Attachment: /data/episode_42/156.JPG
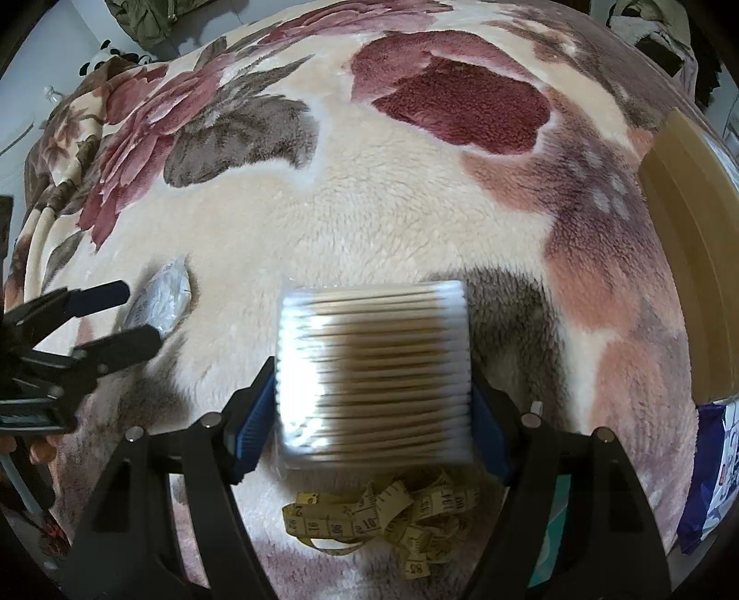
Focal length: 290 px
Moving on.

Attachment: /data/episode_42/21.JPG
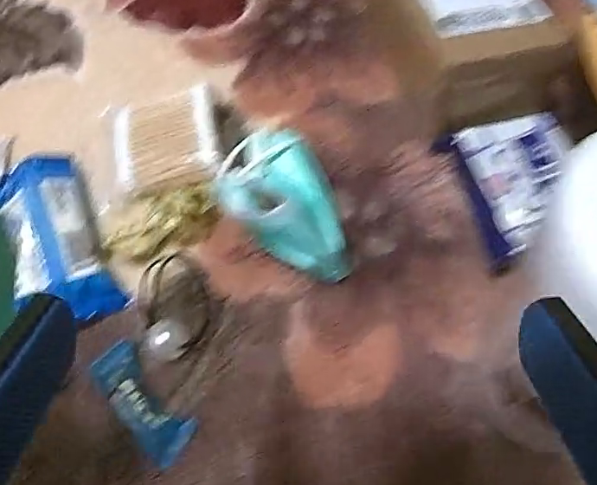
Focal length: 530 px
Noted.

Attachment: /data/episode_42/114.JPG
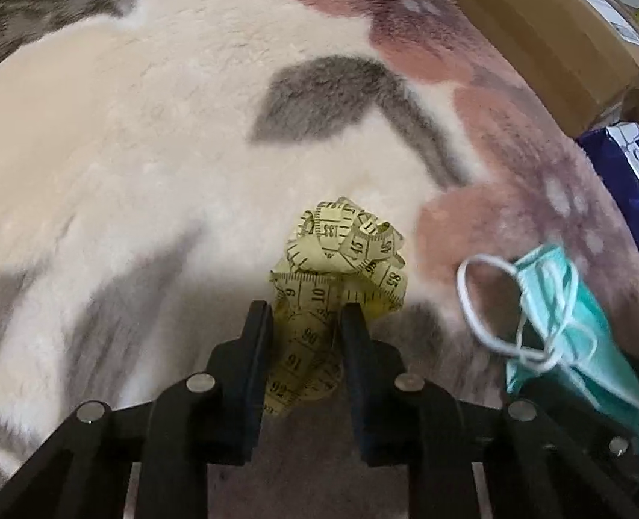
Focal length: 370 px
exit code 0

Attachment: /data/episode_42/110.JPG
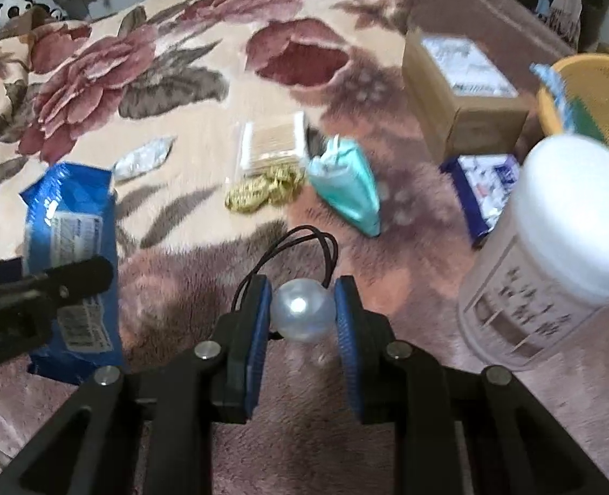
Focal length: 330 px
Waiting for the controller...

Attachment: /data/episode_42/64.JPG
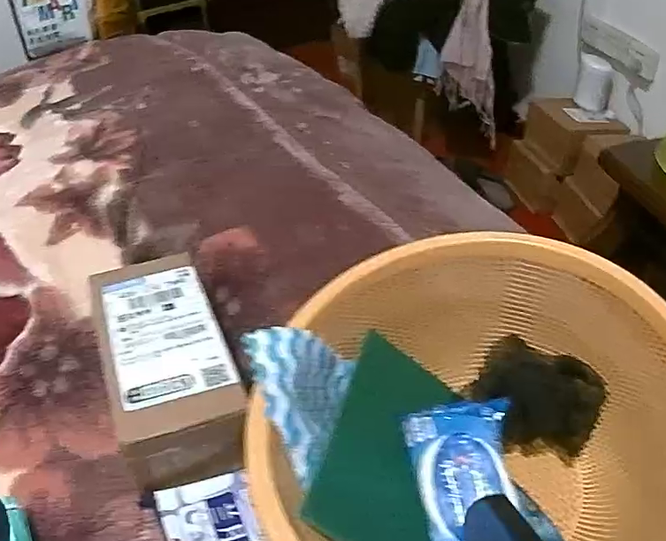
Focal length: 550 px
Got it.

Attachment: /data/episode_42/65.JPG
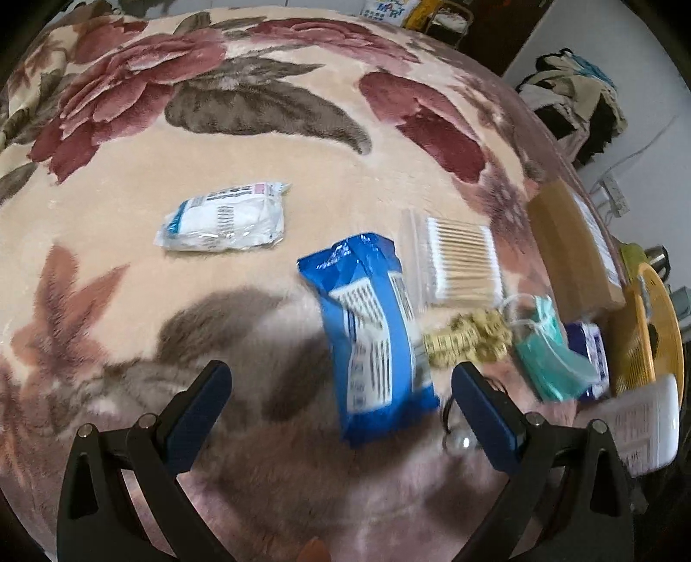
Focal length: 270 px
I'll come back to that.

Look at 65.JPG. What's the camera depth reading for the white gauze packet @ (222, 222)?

around 15.7 centimeters

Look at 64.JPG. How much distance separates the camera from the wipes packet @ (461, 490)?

around 28.5 centimeters

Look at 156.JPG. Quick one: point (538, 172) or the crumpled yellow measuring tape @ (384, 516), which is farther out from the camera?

point (538, 172)

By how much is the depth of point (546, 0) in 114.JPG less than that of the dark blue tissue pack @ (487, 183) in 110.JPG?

10.4 centimeters

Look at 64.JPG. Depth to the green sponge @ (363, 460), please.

around 30.3 centimeters

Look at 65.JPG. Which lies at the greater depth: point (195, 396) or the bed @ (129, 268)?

the bed @ (129, 268)

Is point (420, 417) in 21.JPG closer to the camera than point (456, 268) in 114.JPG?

no

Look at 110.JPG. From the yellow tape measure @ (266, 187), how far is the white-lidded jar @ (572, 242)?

around 26.1 centimeters

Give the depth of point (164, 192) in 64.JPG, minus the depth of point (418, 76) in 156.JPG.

39.9 centimeters

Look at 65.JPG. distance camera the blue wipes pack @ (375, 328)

around 13.6 centimeters

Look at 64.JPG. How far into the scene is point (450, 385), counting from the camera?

around 39.1 centimeters

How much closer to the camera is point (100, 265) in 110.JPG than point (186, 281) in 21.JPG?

17.2 centimeters

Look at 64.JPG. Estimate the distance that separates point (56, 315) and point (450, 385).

around 35.8 centimeters

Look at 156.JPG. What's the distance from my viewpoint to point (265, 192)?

around 17.5 centimeters

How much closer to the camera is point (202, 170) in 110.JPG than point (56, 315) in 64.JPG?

10.3 centimeters

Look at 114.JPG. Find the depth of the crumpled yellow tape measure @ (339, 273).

around 12.0 centimeters

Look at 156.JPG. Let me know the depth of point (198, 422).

around 6.8 centimeters

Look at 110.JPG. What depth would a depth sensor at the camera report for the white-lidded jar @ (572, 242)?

around 11.3 centimeters

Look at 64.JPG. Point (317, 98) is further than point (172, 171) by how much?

around 15.6 centimeters

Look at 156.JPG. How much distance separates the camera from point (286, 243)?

around 15.4 centimeters

